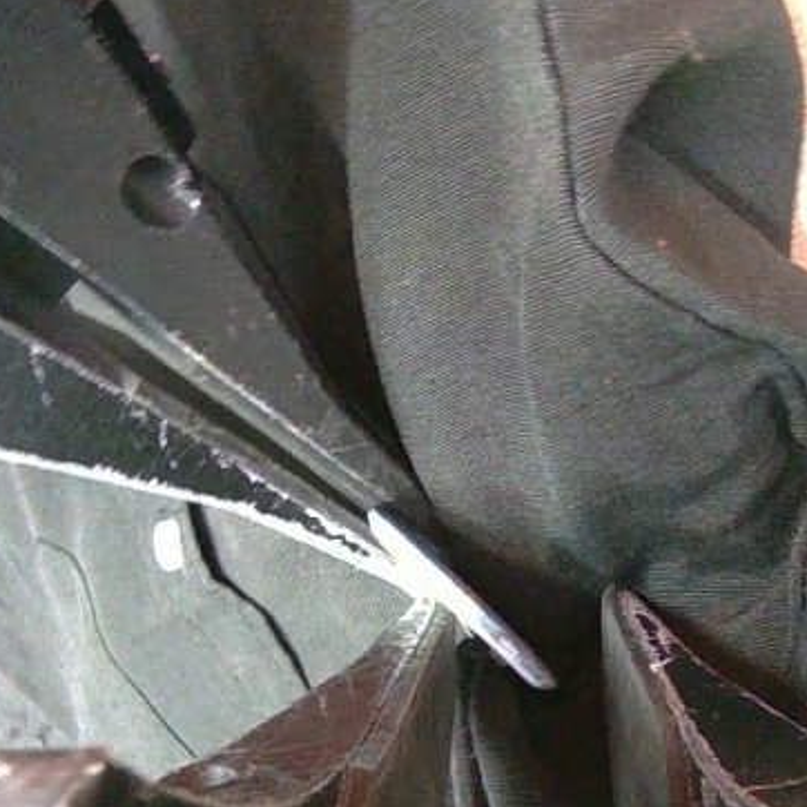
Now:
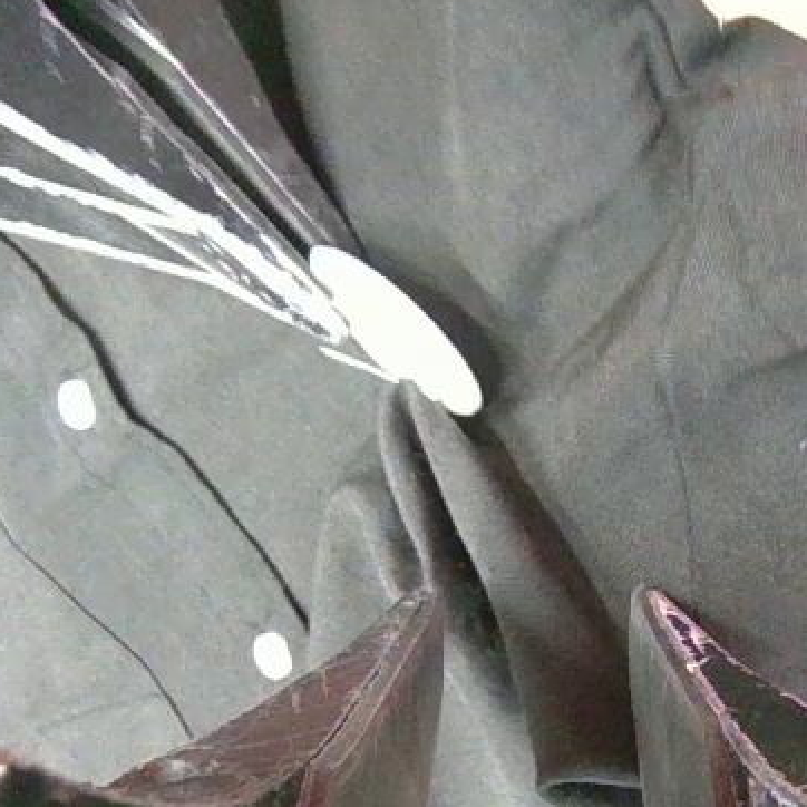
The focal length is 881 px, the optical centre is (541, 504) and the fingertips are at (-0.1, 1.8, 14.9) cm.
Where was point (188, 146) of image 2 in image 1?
[215, 436]
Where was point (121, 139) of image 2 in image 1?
[131, 448]
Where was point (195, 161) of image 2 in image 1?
[223, 451]
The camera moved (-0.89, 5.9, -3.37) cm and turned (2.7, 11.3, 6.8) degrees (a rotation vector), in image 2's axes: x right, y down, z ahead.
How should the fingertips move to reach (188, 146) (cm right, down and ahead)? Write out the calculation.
In image 1: (215, 436)
Lens distortion: small
With the camera's turn undone = (215, 436) rotated by (-2.7, -11.3, -6.8) degrees = (-4, 527)
Parallax in y = 527 − 146 = 381 px
Pixels from centre = 527 − 504 = 23 px
Depth = (focal length × move down − pixels from centre × move ahead) / parallax = (881 × 5.9 − 23 × (-3.37)) / 381 = (5197.9 − (-77.51)) / 381 = 5275.41 / 381 = 13.8 cm
Right of the camera = (x − centre x) × depth / focal length = (188 − 541) × 13.8 / 881 = -5.5 cm
Down from the camera = (y − centre y) × depth / focal length = (146 − 504) × 13.8 / 881 = -5.6 cm
Offset = (right, down, depth) − fingertips = (-5.5, -5.6, 13.8) − (-0.1, 1.8, 14.9) = (-5.4, -7.4, -1.1) cm
Between the fingers? no
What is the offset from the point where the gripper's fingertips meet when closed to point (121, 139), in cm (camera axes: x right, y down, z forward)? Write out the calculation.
In image 1: (131, 448)
Lens distortion: small
With the camera's turn undone = (131, 448) rotated by (-2.7, -11.3, -6.8) degrees = (-106, 551)
Parallax in y = 551 − 139 = 412 px
Pixels from centre = 551 − 504 = 47 px
Depth = (focal length × move down − pixels from centre × move ahead) / parallax = (881 × 5.9 − 47 × (-3.37)) / 412 = (5197.9 − (-158.39)) / 412 = 5356.29 / 412 = 13.0 cm
Right of the camera ≈ -6.3 cm
Down from the camera ≈ -5.5 cm
Offset = (right, down, depth) − fingertips = (-6.3, -5.5, 13.0) − (-0.1, 1.8, 14.9) = (-6.2, -7.3, -1.9) cm
Between the fingers? no
